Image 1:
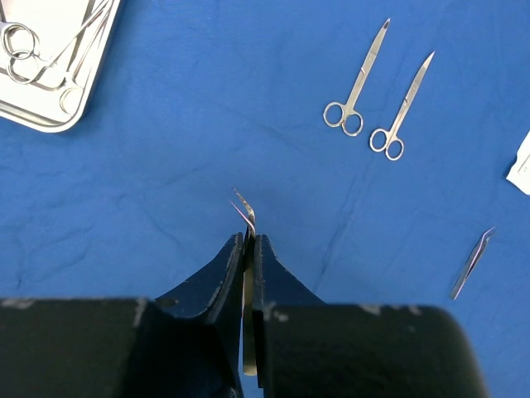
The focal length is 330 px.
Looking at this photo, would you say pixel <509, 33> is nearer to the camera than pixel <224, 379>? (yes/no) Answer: No
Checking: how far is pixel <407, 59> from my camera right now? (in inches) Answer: 15 inches
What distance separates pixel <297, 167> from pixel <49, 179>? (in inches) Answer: 10 inches
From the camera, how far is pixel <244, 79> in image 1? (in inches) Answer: 14 inches
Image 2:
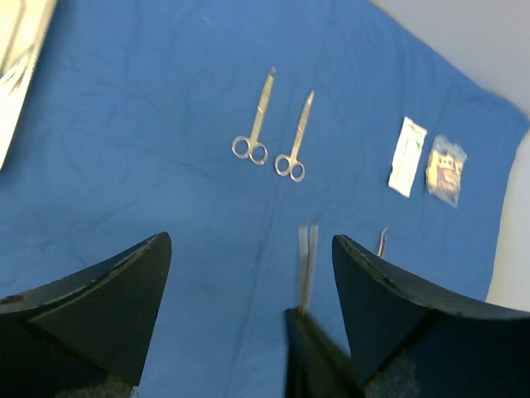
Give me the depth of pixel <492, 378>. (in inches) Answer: 2 inches
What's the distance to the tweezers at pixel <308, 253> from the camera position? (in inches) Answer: 19 inches
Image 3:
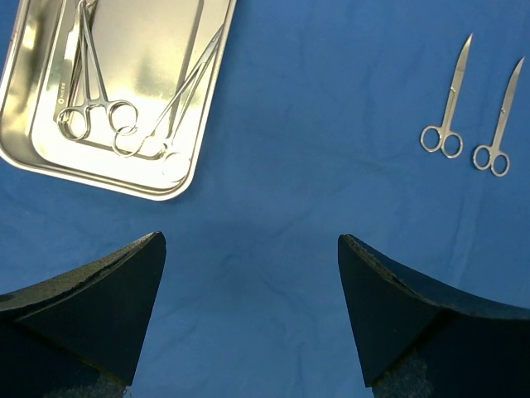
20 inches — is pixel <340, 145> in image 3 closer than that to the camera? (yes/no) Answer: Yes
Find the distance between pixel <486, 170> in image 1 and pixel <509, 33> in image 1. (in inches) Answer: 7 inches
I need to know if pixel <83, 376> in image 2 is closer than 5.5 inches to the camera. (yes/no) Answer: Yes
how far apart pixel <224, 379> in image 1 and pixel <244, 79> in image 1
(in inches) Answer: 13 inches
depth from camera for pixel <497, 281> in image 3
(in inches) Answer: 15 inches
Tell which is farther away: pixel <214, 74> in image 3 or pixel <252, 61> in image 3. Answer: Pixel <252, 61> in image 3
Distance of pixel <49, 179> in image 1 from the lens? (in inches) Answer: 13 inches
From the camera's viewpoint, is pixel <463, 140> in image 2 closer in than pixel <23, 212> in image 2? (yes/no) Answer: No
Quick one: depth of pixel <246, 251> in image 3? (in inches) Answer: 13 inches
